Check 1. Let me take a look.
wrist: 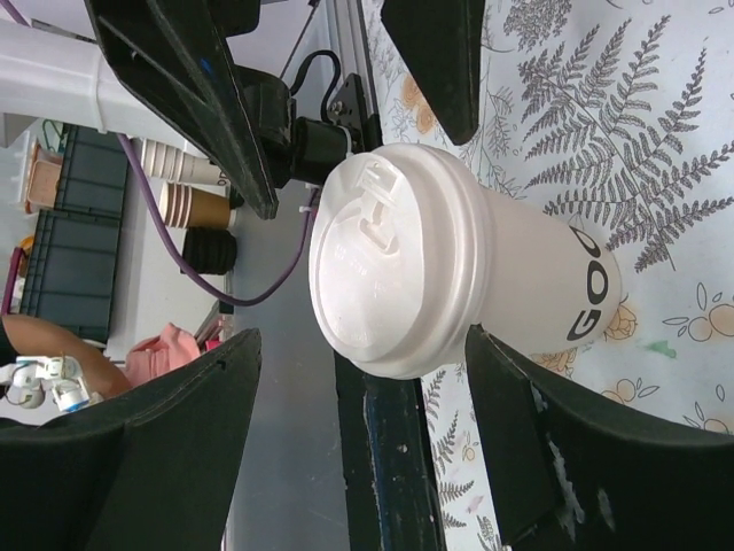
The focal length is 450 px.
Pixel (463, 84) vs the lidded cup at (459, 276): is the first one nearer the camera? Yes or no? no
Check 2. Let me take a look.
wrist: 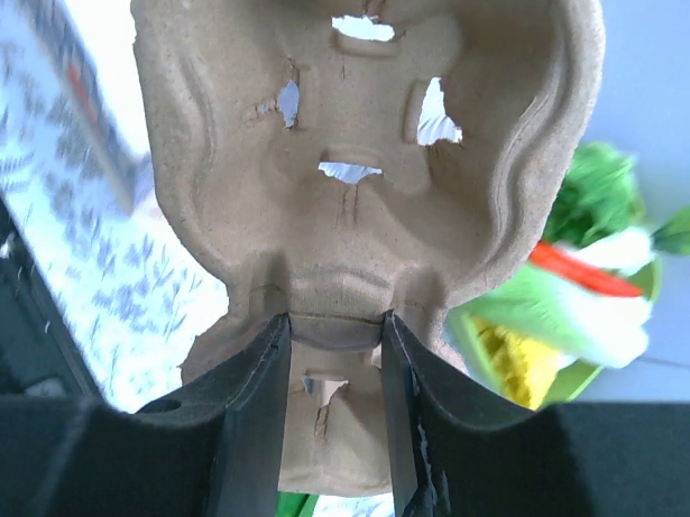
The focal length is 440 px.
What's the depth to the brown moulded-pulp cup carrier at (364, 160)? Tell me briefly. 0.152 m or so.
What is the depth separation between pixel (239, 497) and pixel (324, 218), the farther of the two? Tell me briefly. by 0.074 m
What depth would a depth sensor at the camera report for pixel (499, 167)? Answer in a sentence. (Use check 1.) That's 0.290 m.
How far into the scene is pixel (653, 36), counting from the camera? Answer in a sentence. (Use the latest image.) The depth is 0.558 m.
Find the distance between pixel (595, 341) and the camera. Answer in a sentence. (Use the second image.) Pixel (595, 341) sits about 0.500 m away.
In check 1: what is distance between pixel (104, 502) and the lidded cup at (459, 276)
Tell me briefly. 0.110 m
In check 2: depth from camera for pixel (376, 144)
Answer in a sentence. I'd say 0.150 m.
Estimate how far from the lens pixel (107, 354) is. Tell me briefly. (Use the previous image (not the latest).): About 2.049 m from the camera.
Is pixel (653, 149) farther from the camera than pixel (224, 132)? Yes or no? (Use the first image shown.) yes
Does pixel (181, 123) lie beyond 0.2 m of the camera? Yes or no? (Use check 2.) no
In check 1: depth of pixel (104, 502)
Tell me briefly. 0.062 m or so.
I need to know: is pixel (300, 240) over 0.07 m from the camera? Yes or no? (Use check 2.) yes
